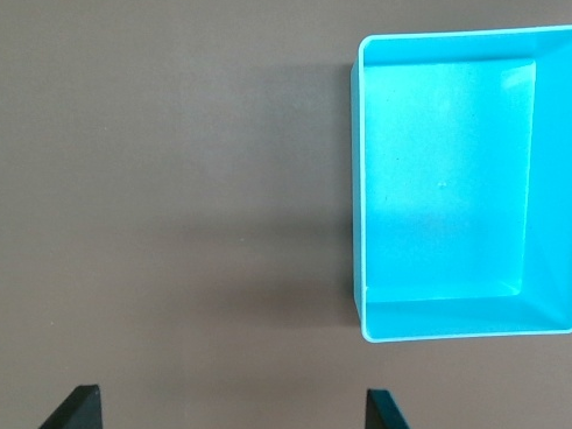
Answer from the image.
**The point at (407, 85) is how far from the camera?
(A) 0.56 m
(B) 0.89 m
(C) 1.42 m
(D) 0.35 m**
(A) 0.56 m

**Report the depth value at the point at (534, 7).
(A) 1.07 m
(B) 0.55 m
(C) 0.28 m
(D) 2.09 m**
(B) 0.55 m

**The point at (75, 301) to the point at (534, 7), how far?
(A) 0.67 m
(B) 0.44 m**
(A) 0.67 m

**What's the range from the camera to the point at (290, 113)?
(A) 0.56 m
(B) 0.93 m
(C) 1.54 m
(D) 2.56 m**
(A) 0.56 m

